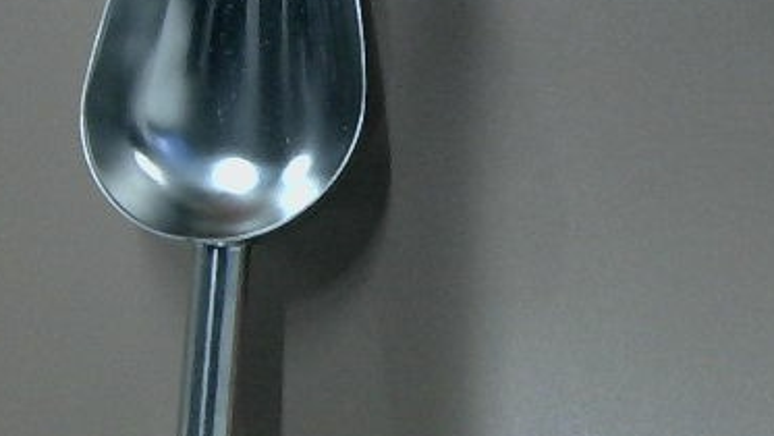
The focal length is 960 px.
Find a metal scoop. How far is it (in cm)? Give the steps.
Location: (223, 94)
Edge pixels: (83, 148), (302, 210)
Span in the image = √((302 − 83)² + (210 − 148)²) = 228 px
Real span ≈ 7.4 cm
Depth = focal length × real span / span in the image = 960 × 7.4 / 228 = 31.2 cm
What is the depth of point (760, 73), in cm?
33.3
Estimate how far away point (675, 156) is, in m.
0.335
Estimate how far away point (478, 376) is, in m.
0.339
